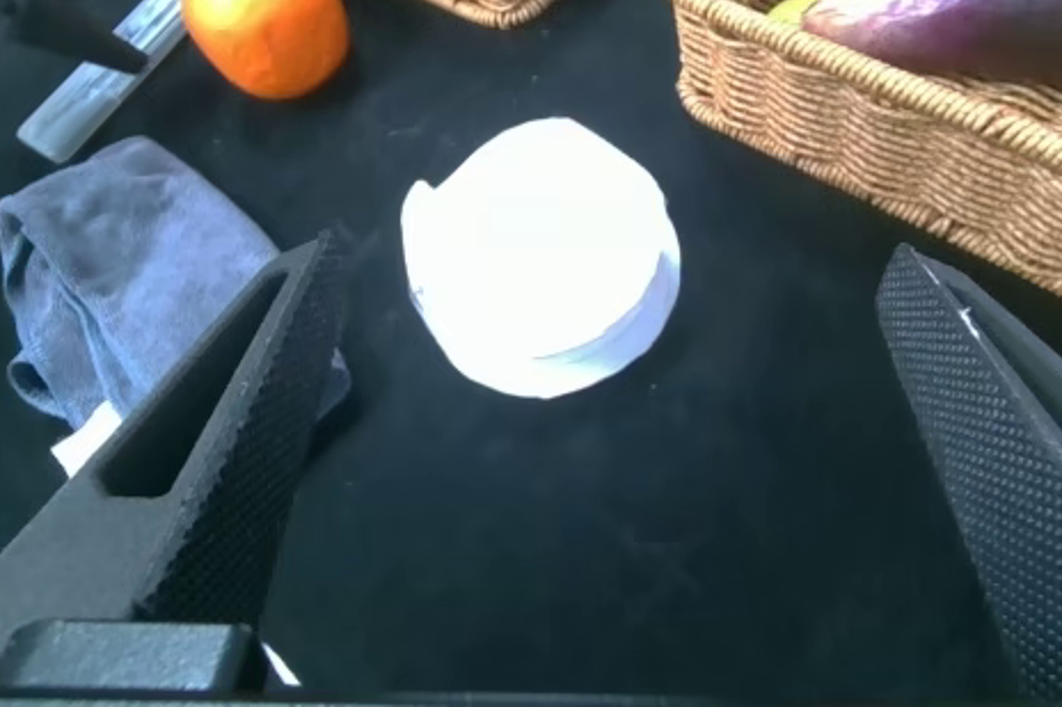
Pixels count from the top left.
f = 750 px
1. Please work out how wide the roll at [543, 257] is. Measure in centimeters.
10.0 cm
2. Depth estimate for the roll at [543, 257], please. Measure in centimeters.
27.1 cm
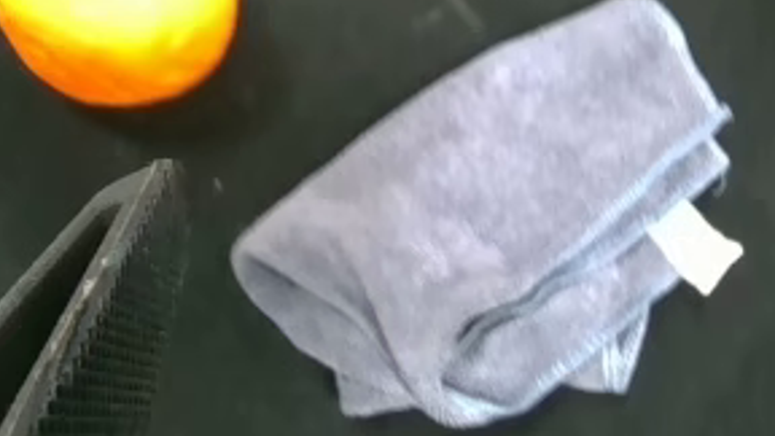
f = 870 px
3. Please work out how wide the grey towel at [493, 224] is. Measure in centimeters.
12.1 cm
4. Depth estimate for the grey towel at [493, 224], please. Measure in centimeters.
28.7 cm
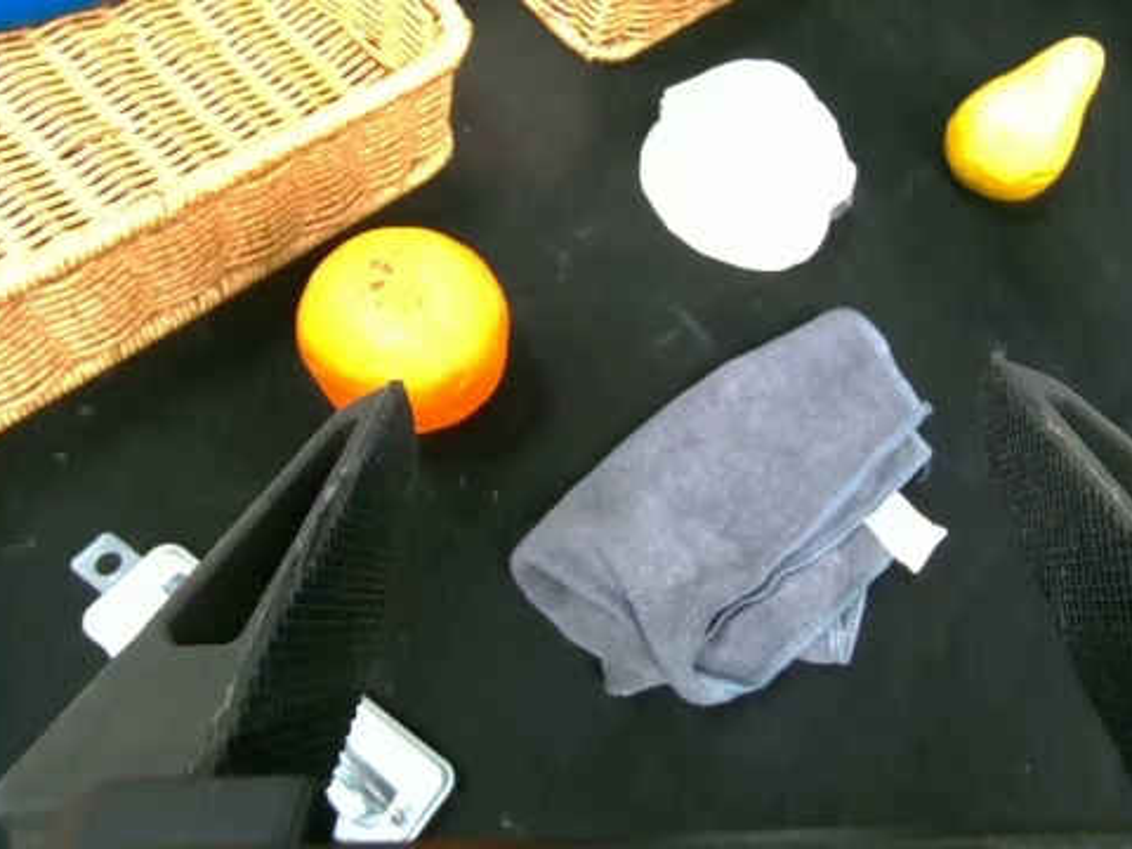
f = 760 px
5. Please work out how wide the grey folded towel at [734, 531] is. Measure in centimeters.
11.9 cm
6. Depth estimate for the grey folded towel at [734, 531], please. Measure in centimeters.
29.5 cm
